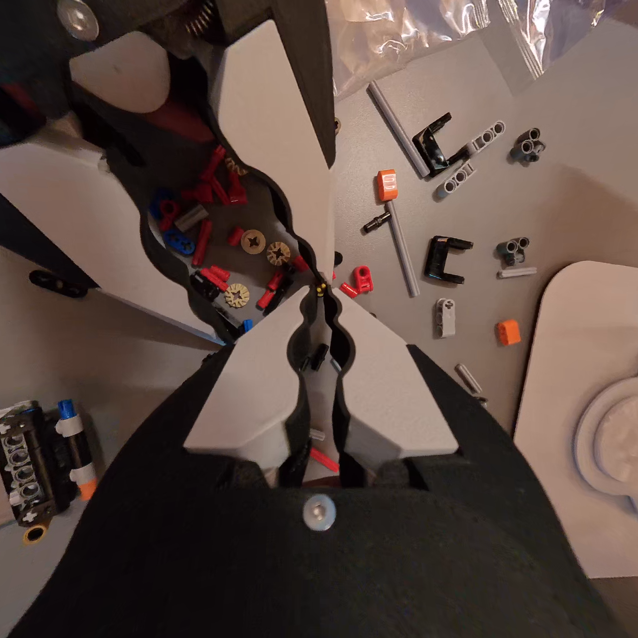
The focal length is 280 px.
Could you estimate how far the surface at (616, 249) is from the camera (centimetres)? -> 18.1 cm
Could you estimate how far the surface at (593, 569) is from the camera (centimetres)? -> 20.9 cm
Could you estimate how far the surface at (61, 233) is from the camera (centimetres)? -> 7.9 cm
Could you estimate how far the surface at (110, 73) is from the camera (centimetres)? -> 7.7 cm
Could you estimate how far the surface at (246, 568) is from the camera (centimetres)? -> 4.3 cm
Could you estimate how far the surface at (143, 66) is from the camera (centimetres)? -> 7.9 cm
